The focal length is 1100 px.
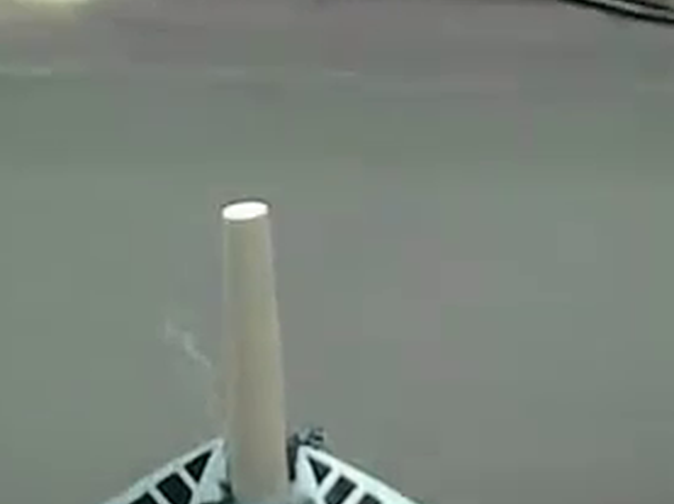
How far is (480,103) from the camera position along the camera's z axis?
14.90 inches

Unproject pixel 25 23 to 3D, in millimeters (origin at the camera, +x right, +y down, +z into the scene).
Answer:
(-86, -63, 303)

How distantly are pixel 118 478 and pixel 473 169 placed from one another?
18.0 cm

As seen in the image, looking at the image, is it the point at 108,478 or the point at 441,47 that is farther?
the point at 108,478

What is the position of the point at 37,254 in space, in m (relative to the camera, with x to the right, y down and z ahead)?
(-0.102, 0.001, 0.370)

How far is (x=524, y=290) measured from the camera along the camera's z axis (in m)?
0.422

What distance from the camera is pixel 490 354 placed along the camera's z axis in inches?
17.06

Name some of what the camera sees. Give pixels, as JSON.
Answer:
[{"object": "single wooden chopstick", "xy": [249, 346]}]

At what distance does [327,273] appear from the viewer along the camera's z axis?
0.399m

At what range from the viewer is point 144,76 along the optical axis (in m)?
0.324

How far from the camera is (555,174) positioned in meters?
0.399

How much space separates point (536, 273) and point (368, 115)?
0.315ft

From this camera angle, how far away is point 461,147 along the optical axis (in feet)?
1.266

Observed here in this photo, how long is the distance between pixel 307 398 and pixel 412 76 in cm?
14.1

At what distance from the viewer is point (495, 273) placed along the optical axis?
0.415 m

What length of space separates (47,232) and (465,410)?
0.183 m

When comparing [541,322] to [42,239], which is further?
[541,322]

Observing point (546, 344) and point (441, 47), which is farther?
point (546, 344)
